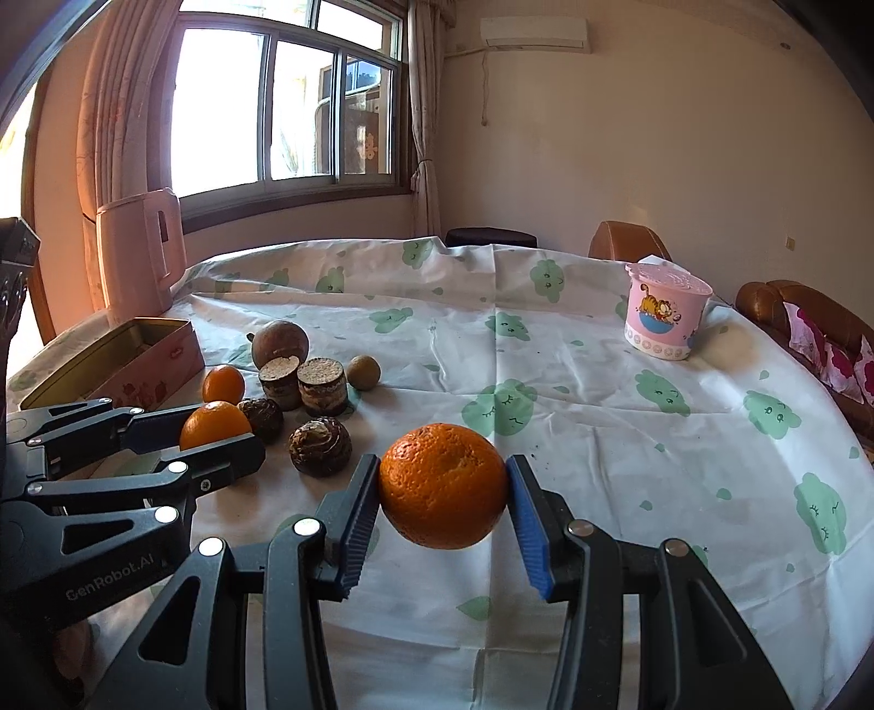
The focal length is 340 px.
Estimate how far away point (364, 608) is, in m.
0.110
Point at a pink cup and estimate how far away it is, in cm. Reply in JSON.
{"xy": [666, 299], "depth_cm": 27.0}
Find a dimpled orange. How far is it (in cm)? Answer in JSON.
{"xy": [444, 484], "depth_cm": 9.7}
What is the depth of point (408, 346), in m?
0.303
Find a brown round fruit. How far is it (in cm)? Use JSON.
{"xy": [280, 338], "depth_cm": 23.1}
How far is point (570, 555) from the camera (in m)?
0.068
